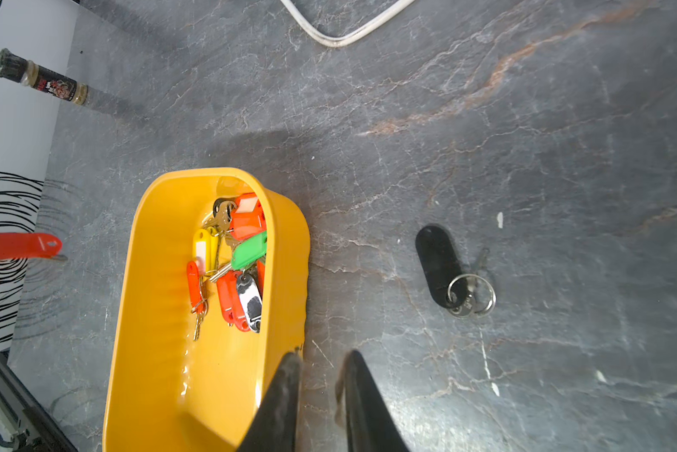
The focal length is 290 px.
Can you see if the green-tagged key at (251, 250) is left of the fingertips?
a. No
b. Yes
b
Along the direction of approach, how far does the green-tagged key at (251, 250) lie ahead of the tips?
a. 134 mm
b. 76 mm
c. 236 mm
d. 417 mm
a
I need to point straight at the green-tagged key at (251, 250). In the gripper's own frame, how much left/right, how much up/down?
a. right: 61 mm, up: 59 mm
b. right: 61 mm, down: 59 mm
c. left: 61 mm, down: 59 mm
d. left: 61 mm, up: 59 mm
c
